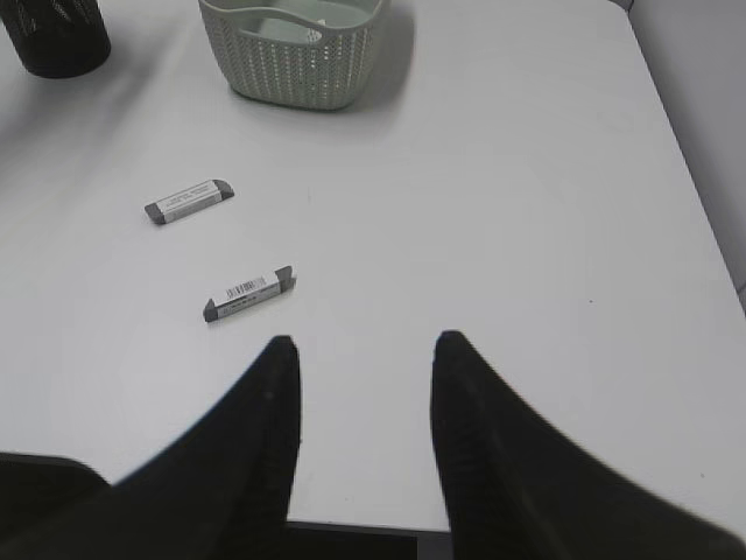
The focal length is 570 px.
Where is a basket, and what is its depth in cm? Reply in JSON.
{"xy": [296, 53], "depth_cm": 45.0}
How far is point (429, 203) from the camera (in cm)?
45.4
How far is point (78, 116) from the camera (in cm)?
48.4
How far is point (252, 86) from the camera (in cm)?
49.3
